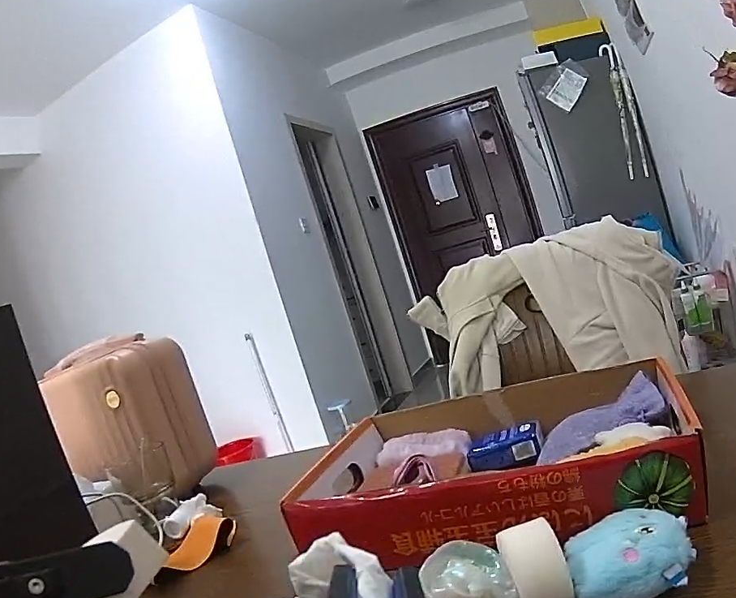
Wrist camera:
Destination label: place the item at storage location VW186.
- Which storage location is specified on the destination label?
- The destination label specifies storage location VW186.
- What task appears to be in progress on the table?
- Assorted items on the table appear to be in the process of being sorted or tidied, possibly into an open box.
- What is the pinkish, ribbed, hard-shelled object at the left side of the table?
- A small suitcase or travel case
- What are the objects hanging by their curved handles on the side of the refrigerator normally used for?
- They are normally used for keeping a person dry in the rain.
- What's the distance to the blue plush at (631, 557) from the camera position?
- about 0.3 m
